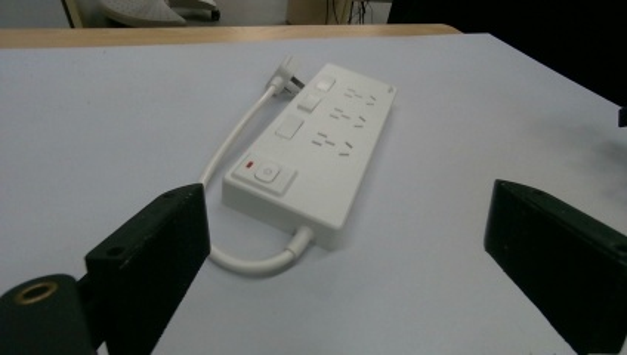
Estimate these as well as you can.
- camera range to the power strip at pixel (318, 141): 25.7 centimetres
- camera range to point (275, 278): 19.7 centimetres
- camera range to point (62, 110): 26.2 centimetres
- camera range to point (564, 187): 32.2 centimetres
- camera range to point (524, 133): 38.3 centimetres
